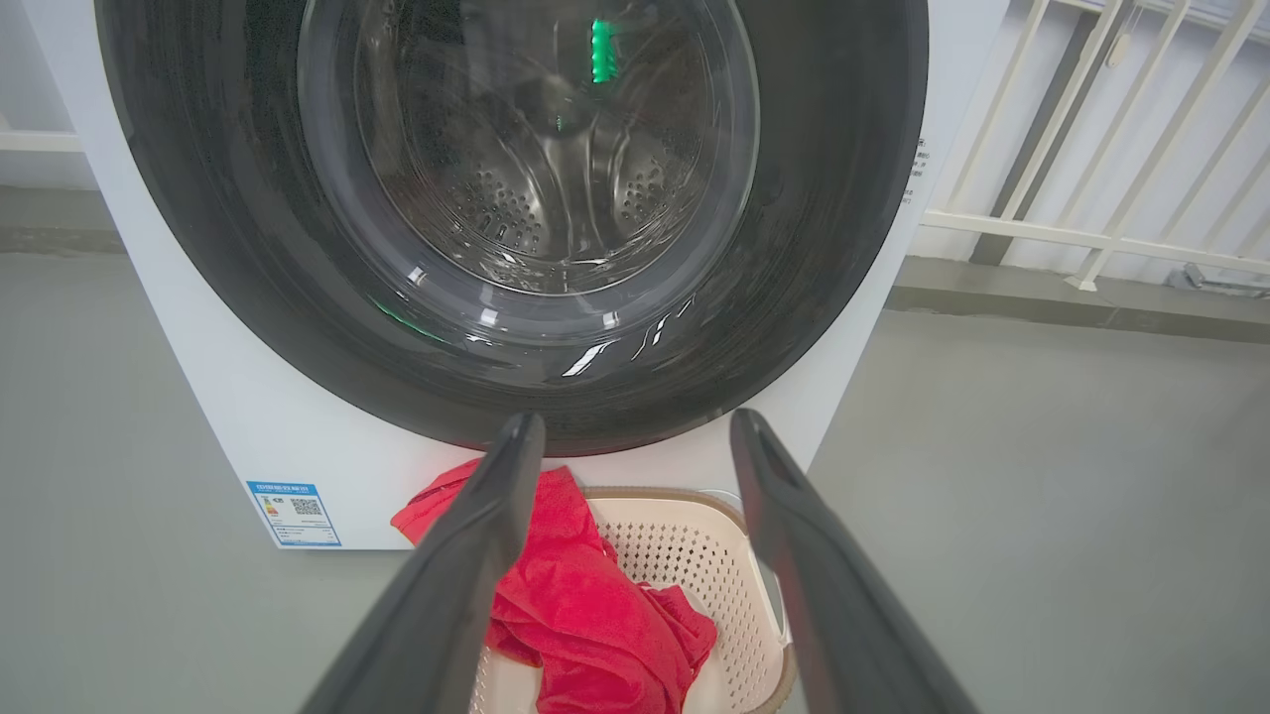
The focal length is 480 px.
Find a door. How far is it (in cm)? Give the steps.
Pixel: (815, 229)
Edge pixels: (168, 228), (889, 228)
Size in pixels = 889 - 168 = 721 px
True size: about 46.8 cm
Distance = focal length * true size / size in pixels = 480 * 46.8 / 721 = 31.2 cm
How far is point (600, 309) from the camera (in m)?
0.41
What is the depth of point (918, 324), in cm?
126.4
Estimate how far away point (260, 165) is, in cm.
30.1
